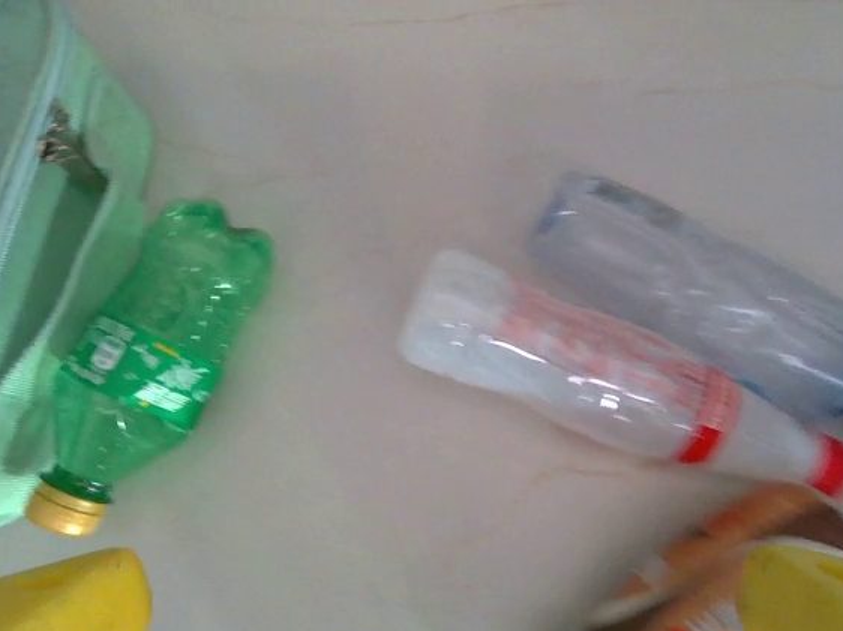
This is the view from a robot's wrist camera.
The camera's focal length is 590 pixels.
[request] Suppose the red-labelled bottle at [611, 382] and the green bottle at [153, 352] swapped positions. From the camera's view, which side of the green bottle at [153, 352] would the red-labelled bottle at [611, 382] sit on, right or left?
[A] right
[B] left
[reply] B
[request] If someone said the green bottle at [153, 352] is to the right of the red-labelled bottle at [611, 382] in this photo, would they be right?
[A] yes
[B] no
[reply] B
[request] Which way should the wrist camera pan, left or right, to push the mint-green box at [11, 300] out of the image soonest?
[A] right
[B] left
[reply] A
